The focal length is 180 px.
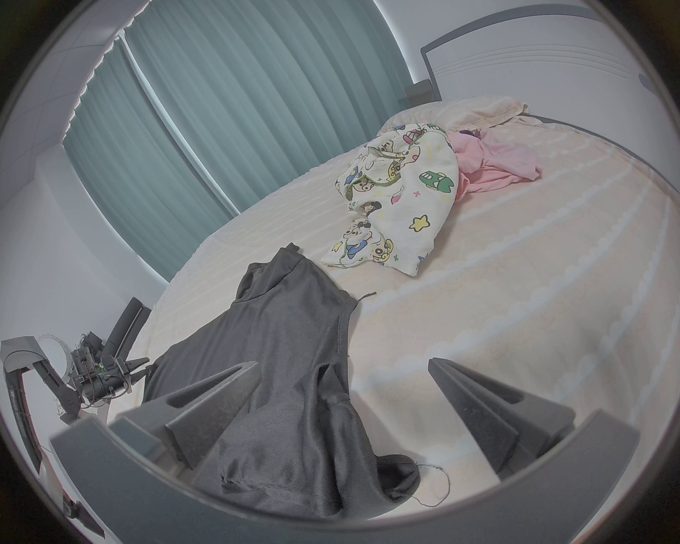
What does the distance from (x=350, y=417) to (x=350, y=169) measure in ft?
1.46

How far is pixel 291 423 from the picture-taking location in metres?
0.13

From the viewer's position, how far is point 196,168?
1.17 meters

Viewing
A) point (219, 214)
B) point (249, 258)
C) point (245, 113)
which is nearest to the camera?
point (249, 258)

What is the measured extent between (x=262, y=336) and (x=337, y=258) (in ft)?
0.50

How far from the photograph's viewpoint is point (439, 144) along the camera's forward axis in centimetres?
21.1

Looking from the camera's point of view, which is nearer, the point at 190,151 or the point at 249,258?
the point at 249,258

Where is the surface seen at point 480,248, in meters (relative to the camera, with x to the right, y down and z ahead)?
(0.165, -0.028, 0.182)

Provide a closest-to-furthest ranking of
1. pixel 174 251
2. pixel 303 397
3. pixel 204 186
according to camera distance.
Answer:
pixel 303 397, pixel 204 186, pixel 174 251

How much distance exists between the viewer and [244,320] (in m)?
0.28

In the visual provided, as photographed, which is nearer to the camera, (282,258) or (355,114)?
(282,258)

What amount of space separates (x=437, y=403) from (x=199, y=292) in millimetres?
668

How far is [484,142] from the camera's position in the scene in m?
0.29

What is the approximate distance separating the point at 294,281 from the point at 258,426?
19.7 centimetres

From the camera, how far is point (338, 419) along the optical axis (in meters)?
0.12

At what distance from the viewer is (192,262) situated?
3.196 ft

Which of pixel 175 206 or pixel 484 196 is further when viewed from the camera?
pixel 175 206

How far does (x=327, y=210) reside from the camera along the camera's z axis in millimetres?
445

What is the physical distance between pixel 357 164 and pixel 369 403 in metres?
0.41

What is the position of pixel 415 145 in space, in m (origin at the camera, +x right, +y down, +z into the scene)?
(0.115, -0.192, 0.231)

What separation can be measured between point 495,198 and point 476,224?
0.08m

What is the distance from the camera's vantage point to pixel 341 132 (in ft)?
3.91

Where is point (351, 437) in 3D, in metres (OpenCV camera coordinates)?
(0.009, 0.123, 0.109)
